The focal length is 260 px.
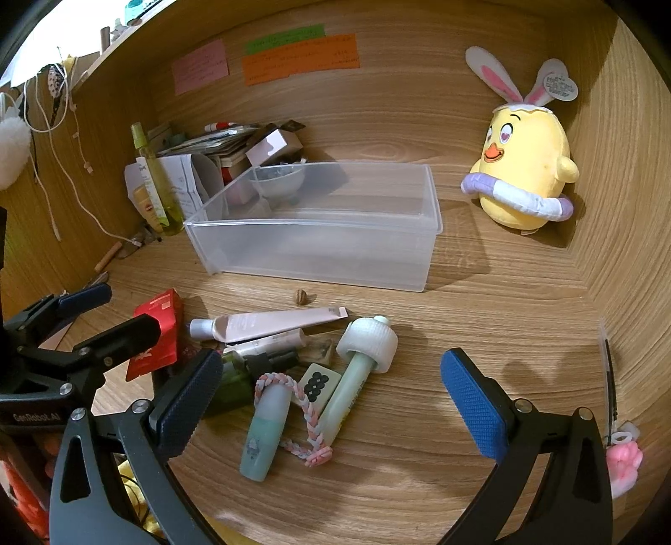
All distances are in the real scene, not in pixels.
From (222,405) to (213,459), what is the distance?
0.047 meters

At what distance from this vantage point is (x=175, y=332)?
196mm

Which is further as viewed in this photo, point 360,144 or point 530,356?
point 360,144

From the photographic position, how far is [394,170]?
30.9 cm

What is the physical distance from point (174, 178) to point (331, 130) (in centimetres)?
28.1

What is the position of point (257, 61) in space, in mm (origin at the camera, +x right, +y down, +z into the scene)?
(-129, -381, 323)

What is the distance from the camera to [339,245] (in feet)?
0.735

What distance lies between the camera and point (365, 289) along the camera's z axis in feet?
0.832

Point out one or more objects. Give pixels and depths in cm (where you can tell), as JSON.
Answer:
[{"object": "mint bottle", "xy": [264, 427], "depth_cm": 14.2}, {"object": "pink tube", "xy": [268, 325], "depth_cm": 21.4}, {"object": "clear plastic bin", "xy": [318, 234]}, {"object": "yellow chick plush", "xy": [525, 176], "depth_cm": 21.7}, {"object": "pink charm", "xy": [624, 461]}, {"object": "red packet", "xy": [167, 326], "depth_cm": 20.4}]

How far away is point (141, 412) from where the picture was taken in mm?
58

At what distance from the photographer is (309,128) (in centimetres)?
40.1

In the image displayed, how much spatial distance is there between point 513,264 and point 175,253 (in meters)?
0.473

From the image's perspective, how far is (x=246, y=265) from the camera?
276 mm

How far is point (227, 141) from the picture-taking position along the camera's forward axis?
0.333m

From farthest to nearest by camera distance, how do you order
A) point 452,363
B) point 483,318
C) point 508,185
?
point 508,185 > point 483,318 > point 452,363

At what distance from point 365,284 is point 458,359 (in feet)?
0.526

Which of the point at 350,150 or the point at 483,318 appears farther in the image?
the point at 350,150

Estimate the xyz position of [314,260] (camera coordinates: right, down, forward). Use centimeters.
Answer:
(-1.5, -1.6, 24.6)
